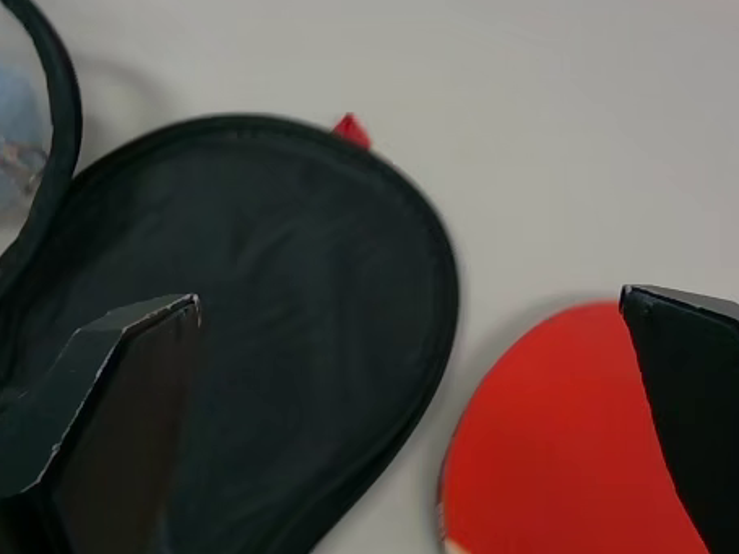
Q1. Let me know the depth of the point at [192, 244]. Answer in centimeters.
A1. 26.4

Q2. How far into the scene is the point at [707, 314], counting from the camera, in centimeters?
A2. 8.5

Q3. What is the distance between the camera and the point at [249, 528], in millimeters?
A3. 214

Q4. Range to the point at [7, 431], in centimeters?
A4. 6.2

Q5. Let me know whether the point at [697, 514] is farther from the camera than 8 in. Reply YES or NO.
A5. NO

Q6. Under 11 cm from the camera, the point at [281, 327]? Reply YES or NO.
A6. NO

